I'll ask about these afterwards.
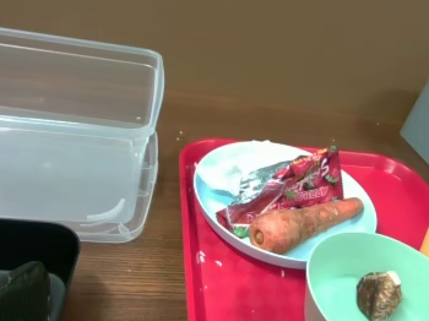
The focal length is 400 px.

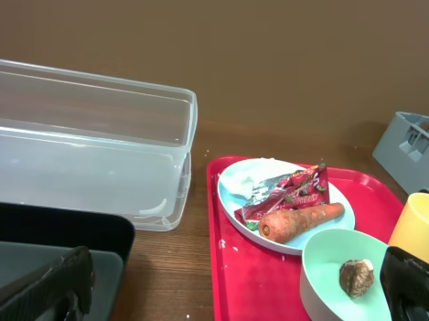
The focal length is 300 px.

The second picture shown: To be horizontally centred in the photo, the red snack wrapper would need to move left.
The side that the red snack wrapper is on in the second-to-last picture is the right.
